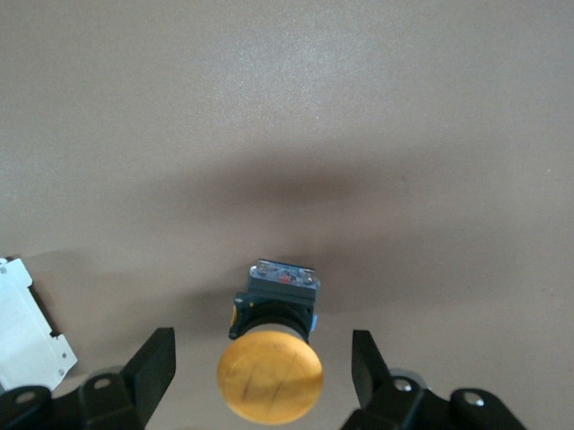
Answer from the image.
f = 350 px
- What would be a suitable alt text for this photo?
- A yellow-capped push button lies on a plain grey-beige surface between two black gripper fingers.
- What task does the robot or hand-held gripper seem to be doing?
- Reaching to grasp the yellow-capped part
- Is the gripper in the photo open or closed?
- The gripper is open, with its two black fingers spread apart.
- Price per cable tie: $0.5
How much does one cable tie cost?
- $0.5
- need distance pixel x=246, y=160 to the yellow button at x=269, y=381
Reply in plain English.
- Approximately 10.7cm.
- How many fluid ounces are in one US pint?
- 16 fluid ounces
